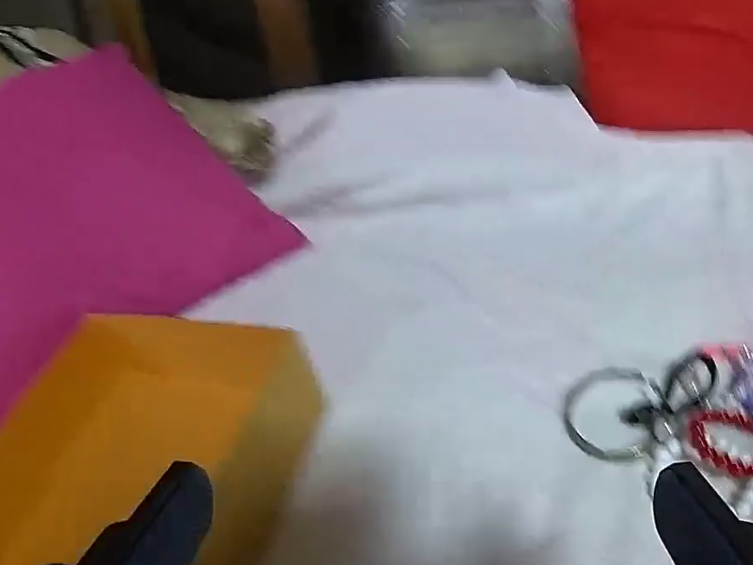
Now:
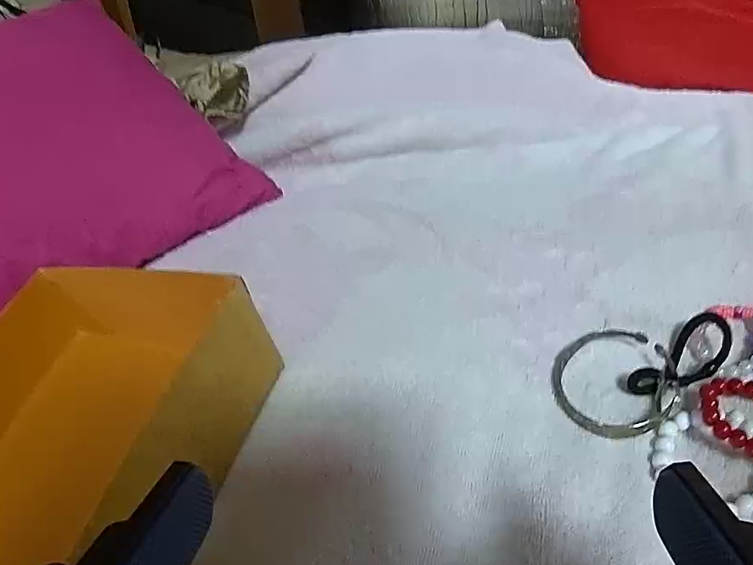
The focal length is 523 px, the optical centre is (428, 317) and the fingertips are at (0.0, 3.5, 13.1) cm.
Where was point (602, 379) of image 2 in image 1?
[604, 412]
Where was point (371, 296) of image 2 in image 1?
[398, 341]
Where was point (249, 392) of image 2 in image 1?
[298, 432]
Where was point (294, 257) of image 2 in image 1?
[326, 307]
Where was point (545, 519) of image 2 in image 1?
[558, 533]
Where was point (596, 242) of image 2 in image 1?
[598, 288]
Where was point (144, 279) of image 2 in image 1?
[195, 327]
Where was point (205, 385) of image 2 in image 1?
[254, 426]
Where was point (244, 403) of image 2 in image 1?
[294, 441]
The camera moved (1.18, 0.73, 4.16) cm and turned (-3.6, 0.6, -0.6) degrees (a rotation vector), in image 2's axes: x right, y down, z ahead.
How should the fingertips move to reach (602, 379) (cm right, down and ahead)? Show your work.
In image 1: (604, 412)
Lens distortion: small
Without the rotation = (604, 412) rotated by (3.6, -0.6, 0.6) degrees = (595, 380)
Parallax in x = 595 - 602 = -7 px, too small to triangulate
Depth by eye ≈ 24.8 cm
Right of the camera ≈ 8.6 cm
Down from the camera ≈ 3.1 cm
From the fingertips = (right, down, depth) - fingertips = (8.6, 3.1, 24.8) - (0.0, 3.5, 13.1) = (8.6, -0.4, 11.7) cm
Would closing now pinch that exact spot? no
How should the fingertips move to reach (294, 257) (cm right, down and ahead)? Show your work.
In image 1: (326, 307)
Lens distortion: too large to triangulate
Depth by eye ≈ 36.6 cm
Right of the camera ≈ -9.7 cm
Down from the camera ≈ -4.3 cm
From the fingertips = (right, down, depth) - fingertips = (-9.7, -4.3, 36.6) - (0.0, 3.5, 13.1) = (-9.7, -7.8, 23.5) cm
Would closing now pinch that exact spot? no
